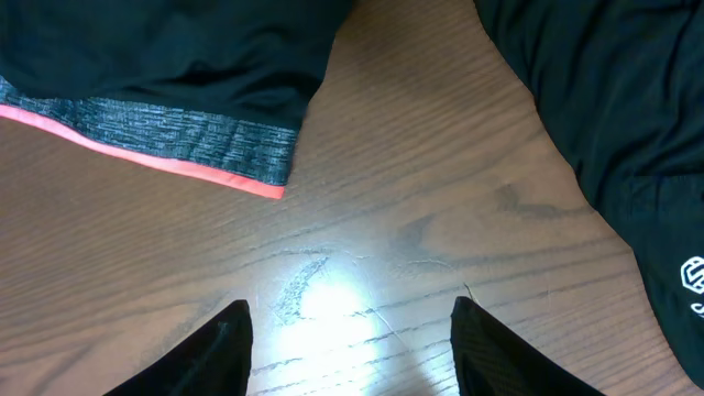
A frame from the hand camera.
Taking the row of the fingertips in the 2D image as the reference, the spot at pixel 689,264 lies above it.
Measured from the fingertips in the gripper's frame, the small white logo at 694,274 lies 222 mm right, 69 mm down and 116 mm forward.
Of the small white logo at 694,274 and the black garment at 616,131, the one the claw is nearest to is the black garment.
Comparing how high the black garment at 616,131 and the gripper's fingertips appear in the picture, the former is higher.
